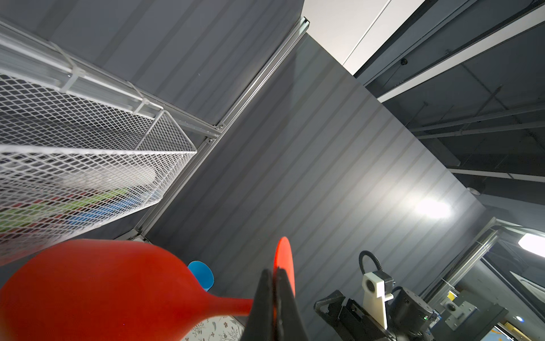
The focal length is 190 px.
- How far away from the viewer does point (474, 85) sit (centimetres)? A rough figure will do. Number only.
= 235
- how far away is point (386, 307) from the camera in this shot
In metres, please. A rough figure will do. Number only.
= 0.40
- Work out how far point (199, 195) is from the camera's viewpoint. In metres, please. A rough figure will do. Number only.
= 0.75
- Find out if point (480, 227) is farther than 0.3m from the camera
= yep
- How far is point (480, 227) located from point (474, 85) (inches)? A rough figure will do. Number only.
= 103
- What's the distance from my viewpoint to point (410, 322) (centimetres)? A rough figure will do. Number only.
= 37
